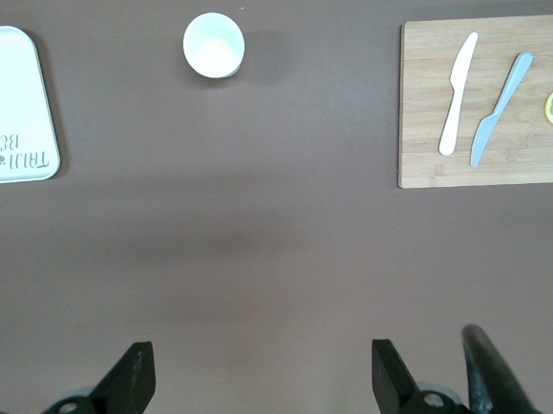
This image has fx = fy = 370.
[INFO] closest to lens, point (527, 412) or point (415, 221): Point (527, 412)
[INFO] real distance the wooden cutting board seen at (428, 162) to point (74, 3): 567 mm
[INFO] point (527, 412) ↔ point (43, 260) distance: 693 mm
[INFO] the wooden cutting board seen at (428, 162) range from camera: 551 mm
[INFO] extra camera distance point (83, 276) compared to point (74, 3): 81 mm
[INFO] line length point (214, 96) to point (552, 42): 495 mm
[INFO] real distance point (83, 276) to point (415, 221): 552 mm
[INFO] point (214, 96) camera depth: 557 mm
